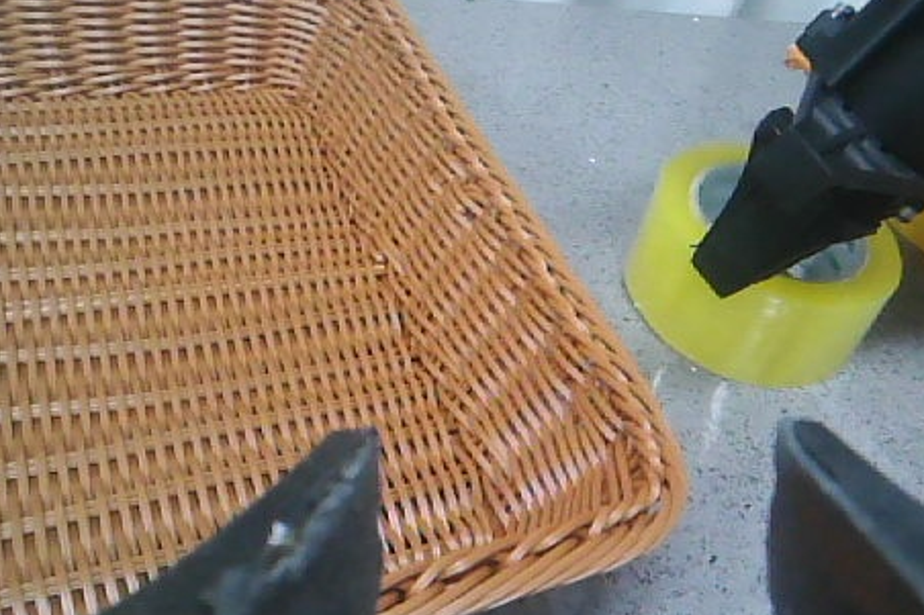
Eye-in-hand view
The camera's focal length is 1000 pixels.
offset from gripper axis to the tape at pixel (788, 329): 86 millimetres right, 88 millimetres down
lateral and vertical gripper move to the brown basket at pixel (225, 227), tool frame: 127 millimetres left, 51 millimetres down
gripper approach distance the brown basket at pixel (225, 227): 265 millimetres
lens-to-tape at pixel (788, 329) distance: 384 millimetres
